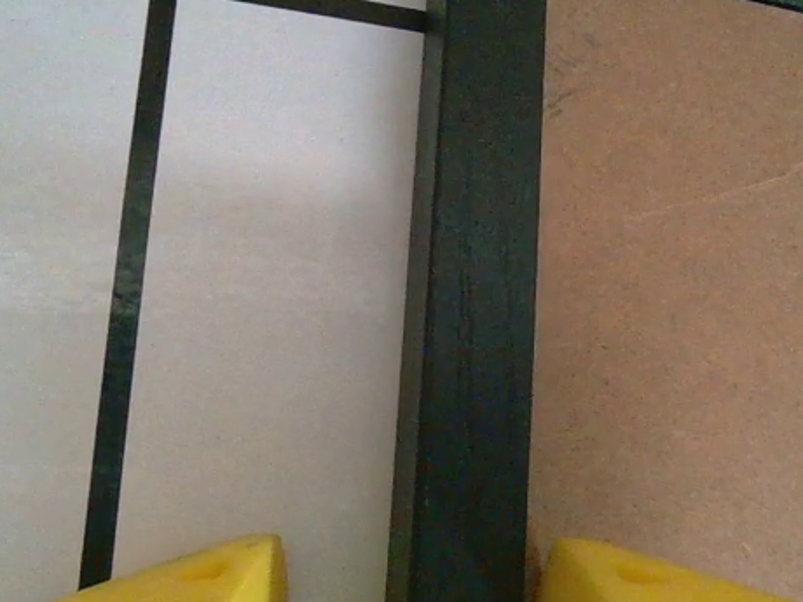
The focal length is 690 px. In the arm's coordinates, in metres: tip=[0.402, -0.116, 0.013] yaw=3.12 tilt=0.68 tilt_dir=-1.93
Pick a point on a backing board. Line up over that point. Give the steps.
Backing board: pixel (749, 332)
Where the gripper would land: (422, 571)
Error right in the image ≈ 0.058 m
Error up in the image ≈ 0.035 m
Image right, in the arm's axes = (cos(yaw), sin(yaw)) = (cos(3.12), sin(3.12)) = (-1.000, 0.022)
Image up, in the arm's axes = (-sin(yaw), cos(yaw)) = (-0.022, -1.000)
Move = error right * image right + error up * image up = 0.058 * (-1.000, 0.022) + 0.035 * (-0.022, -1.000) = (-0.059, -0.034) m
Target = tip + move = (0.402, -0.116) + (-0.059, -0.034) = (0.343, -0.150) m
Distance to move = sqrt((-0.059)^2 + (-0.034)^2) = 0.068 m
Lined up already (within 0.02 m)? 0.068 >= 0.02, so no
